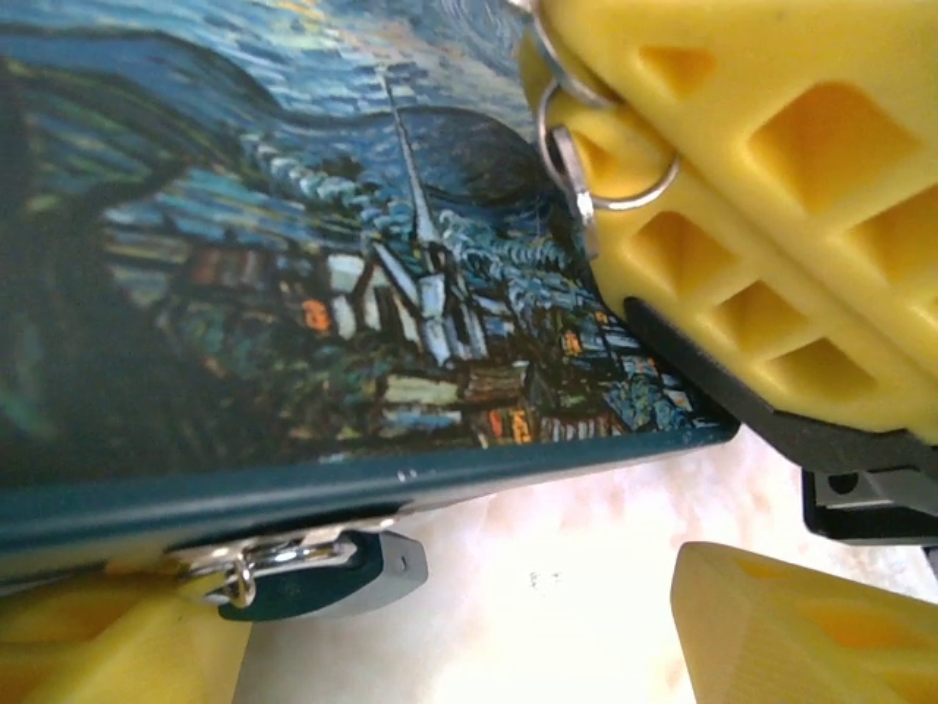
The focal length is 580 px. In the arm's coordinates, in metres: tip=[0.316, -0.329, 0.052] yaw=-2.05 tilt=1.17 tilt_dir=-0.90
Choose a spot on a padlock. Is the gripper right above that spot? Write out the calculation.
Padlock: pixel (330, 575)
Going straight down, the gripper lands at: (331, 593)
Error right in the image ~ -0.024 m
Error up in the image ~ -0.004 m
Image right, in the arm's axes = (cos(yaw), sin(yaw)) = (cos(-2.05), sin(-2.05)) = (-0.461, -0.887)
Image up, in the arm's axes = (-sin(yaw), cos(yaw)) = (0.887, -0.461)
Move = error right * image right + error up * image up = -0.024 * (-0.461, -0.887) + (-0.004) * (0.887, -0.461) = (0.008, 0.023) m
Goal = tip + move = (0.316, -0.329) + (0.008, 0.023) = (0.324, -0.306) m
Length of the move = sqrt(0.008**2 + 0.023**2) = 0.024 m
Lined up (within 0.02 m)? 0.024 >= 0.02, so no
